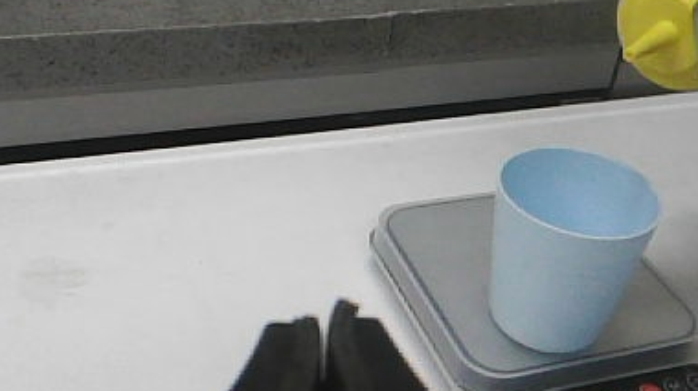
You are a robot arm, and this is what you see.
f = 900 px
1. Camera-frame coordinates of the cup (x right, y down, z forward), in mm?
(130, 21, 465)
